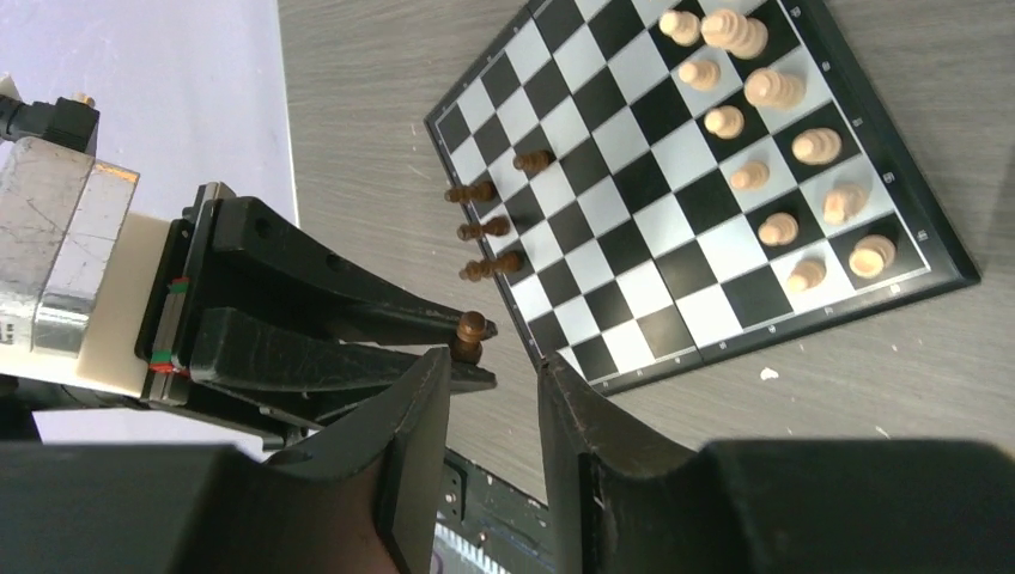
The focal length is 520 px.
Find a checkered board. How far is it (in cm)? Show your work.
Position in the image: (646, 292)
Edge pixels: (509, 216), (878, 103)
Span in the image = sqrt((878 - 509)^2 + (216 - 103)^2) = 386 px
Physical span: about 24.3 cm
Depth = focal length * physical span / span in the image = 520 * 24.3 / 386 = 32.7 cm
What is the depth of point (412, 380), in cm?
11.1
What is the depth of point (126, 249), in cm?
15.7
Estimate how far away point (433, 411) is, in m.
0.106
